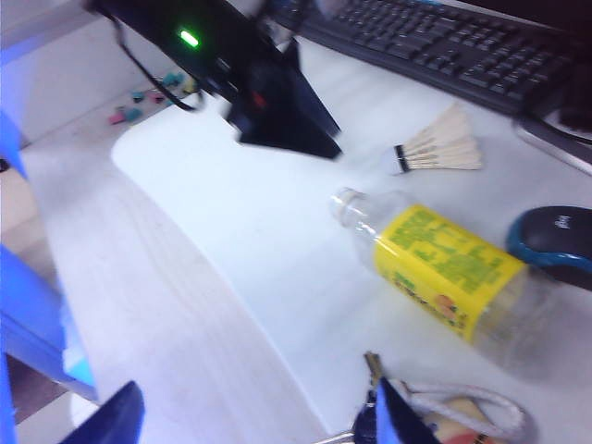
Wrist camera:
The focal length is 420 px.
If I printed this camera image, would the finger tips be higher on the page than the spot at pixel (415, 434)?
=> yes
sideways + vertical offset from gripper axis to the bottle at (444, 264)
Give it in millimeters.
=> 98 mm right, 84 mm down
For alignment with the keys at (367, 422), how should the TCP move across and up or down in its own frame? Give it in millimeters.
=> 48 mm right, 157 mm down
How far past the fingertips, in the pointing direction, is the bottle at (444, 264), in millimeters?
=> 156 mm
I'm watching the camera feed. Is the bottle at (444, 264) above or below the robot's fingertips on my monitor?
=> above
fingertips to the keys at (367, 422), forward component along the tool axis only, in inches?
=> 3.7 in
